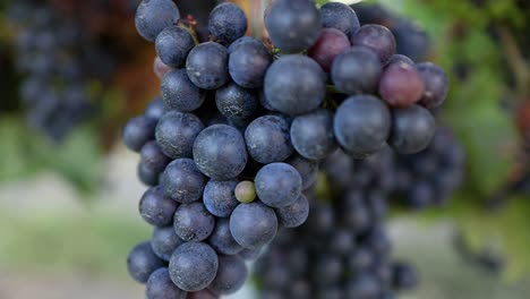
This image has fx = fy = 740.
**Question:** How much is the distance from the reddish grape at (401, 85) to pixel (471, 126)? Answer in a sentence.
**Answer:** The estimated distance from pixel (471, 126) to the reddish grape at (401, 85) is 29 centimeters.

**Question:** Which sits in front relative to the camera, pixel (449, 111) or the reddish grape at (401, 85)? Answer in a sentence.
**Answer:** In the comparison between pixel (449, 111) and the reddish grape at (401, 85), the closer to the camera is the reddish grape at (401, 85).

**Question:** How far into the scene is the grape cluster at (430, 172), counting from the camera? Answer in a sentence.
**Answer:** The camera is separated from the grape cluster at (430, 172) by 44 centimeters.

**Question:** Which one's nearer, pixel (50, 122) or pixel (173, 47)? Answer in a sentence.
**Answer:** Weighing pixel (50, 122) against pixel (173, 47) for camera distance, the nearer is pixel (173, 47).

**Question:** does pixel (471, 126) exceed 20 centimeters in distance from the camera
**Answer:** Yes

